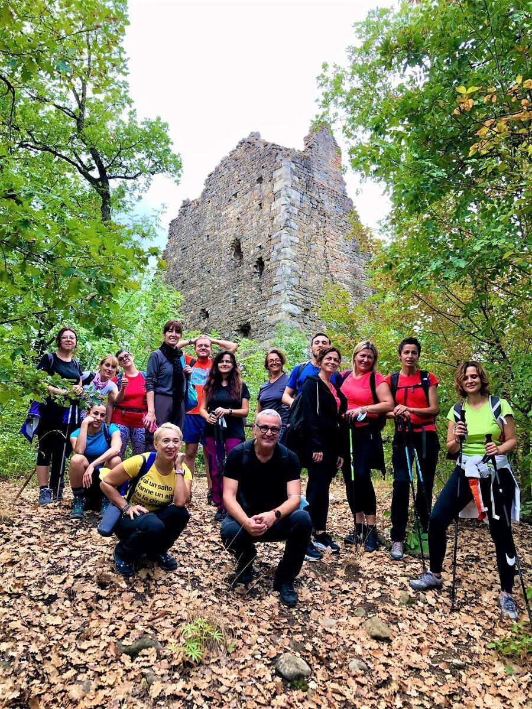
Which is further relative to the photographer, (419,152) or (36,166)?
(36,166)

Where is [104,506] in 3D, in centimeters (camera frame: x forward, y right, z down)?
(414, -164, 154)

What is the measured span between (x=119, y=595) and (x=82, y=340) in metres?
5.47

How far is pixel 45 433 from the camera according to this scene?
4.25 metres

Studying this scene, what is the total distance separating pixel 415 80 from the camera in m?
4.15

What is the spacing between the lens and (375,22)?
908 cm

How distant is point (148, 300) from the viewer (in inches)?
324

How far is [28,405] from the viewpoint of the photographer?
488cm

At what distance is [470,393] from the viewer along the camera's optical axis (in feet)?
11.2

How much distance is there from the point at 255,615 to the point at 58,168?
33.8 ft

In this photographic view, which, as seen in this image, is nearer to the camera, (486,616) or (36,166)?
(486,616)

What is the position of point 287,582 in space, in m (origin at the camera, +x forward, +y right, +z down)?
(3.07, 0.16, 1.72)

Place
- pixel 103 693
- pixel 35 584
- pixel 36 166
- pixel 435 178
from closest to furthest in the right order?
1. pixel 103 693
2. pixel 35 584
3. pixel 435 178
4. pixel 36 166

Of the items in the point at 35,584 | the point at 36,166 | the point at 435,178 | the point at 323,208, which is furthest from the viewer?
the point at 323,208

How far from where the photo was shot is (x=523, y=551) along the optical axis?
4051mm

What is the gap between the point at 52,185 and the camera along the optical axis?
5.69 meters

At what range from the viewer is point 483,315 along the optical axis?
14.4 feet

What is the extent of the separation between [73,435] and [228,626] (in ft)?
8.09

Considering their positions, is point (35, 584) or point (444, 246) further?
point (444, 246)

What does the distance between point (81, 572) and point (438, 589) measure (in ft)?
9.21

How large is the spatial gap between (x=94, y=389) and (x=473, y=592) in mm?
3814

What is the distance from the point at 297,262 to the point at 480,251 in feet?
24.6

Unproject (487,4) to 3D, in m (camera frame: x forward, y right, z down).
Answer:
(3.26, 1.77, -2.80)
